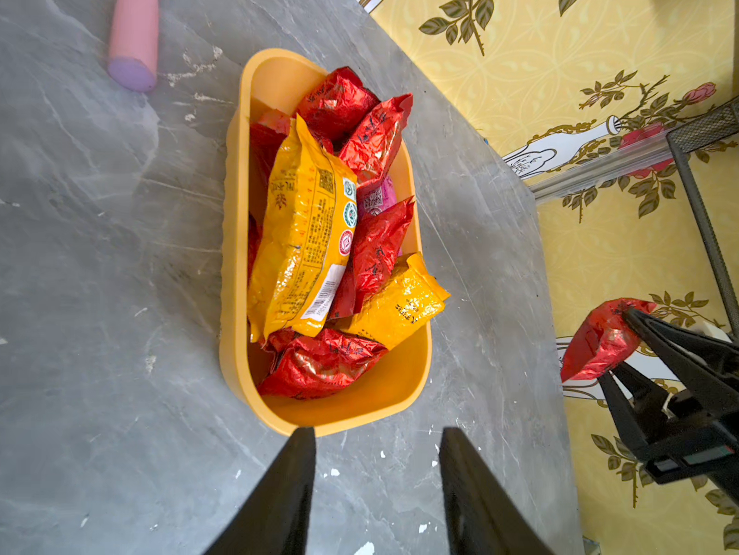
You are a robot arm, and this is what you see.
I'm trying to figure out if point (169, 352) or point (407, 445) is closer to the camera. Which? Of point (169, 352) and point (407, 445), the shallower in depth is point (169, 352).
Please compare point (150, 441) and point (627, 442) and say which is nearer to the camera. Weighing point (150, 441) against point (627, 442) for camera distance, the nearer is point (150, 441).
Please determine how far apart point (407, 445) and point (169, 352) are. A rough figure will do. The estimated distance from point (169, 352) to point (407, 445) is 23 cm.
the depth at point (346, 344)? A rough figure will do. Relative to the camera, point (346, 344) sits at a depth of 23 cm.
Distance from camera to point (431, 18): does it exceed 70 cm? Answer yes or no. no
how far away is point (24, 45) from the camera in this shot
A rough figure will do. In camera coordinates, point (24, 45) has a depth of 17 cm.
I'm wondering how far point (431, 18) is from point (24, 45). A rough figure will do. Measured in 3D, the distance from point (24, 45) to point (431, 18) is 48 cm.
How far does point (627, 442) sit from point (150, 441)? A rough figure will do. Measured point to point, point (150, 441) and point (627, 442) are 34 cm apart.
